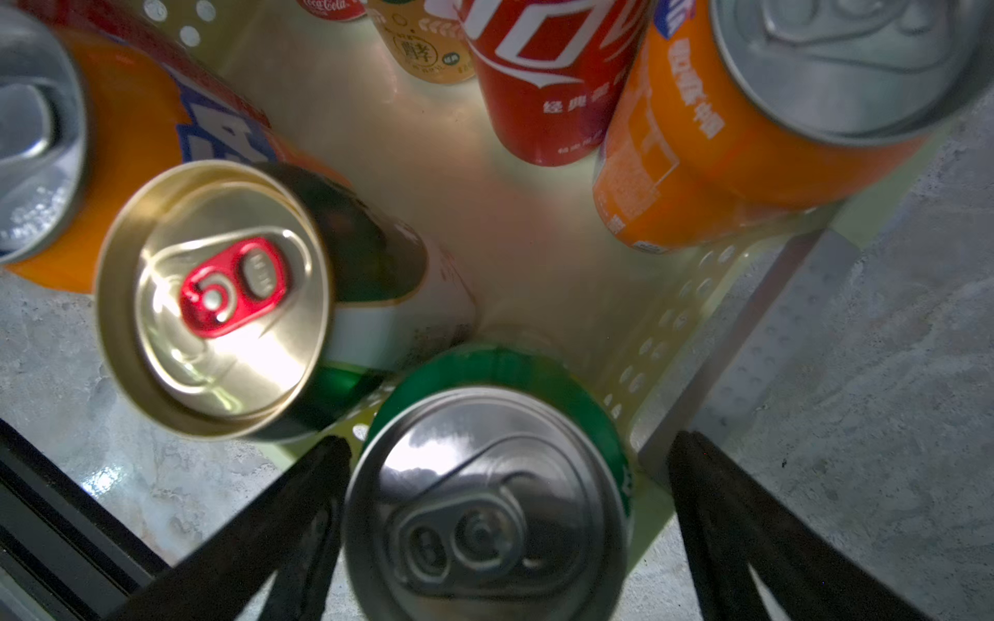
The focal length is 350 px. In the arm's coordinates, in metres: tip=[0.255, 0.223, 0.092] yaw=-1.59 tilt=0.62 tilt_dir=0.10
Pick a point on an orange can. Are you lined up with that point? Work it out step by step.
Orange can: pixel (112, 117)
Going straight down, the gripper lands at: (521, 509)
Offset right in the image: about -0.094 m
Offset up in the image: about 0.088 m
Image right, in the arm's axes = (cos(yaw), sin(yaw)) = (cos(-1.59), sin(-1.59)) = (-0.019, -1.000)
Image up, in the arm's axes = (-sin(yaw), cos(yaw)) = (1.000, -0.019)
Move = offset right * image right + offset up * image up = -0.094 * (-0.019, -1.000) + 0.088 * (1.000, -0.019) = (0.090, 0.092) m
New position = tip + move = (0.255, 0.223) + (0.090, 0.092) = (0.345, 0.315) m
Length of the move = sqrt(0.090^2 + 0.092^2) = 0.129 m
Lined up (within 0.02 m)? 0.129 >= 0.02, so no
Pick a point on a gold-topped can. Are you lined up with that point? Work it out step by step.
Gold-topped can: pixel (271, 296)
Going straight down, the gripper lands at: (521, 509)
Offset right in the image: about -0.051 m
Offset up in the image: about 0.049 m
Image right, in the arm's axes = (cos(yaw), sin(yaw)) = (cos(-1.59), sin(-1.59)) = (-0.019, -1.000)
Image up, in the arm's axes = (-sin(yaw), cos(yaw)) = (1.000, -0.019)
Move = offset right * image right + offset up * image up = -0.051 * (-0.019, -1.000) + 0.049 * (1.000, -0.019) = (0.050, 0.050) m
New position = tip + move = (0.255, 0.223) + (0.050, 0.050) = (0.305, 0.273) m
Length of the move = sqrt(0.050^2 + 0.050^2) = 0.071 m
Lined up (within 0.02 m)? 0.071 >= 0.02, so no
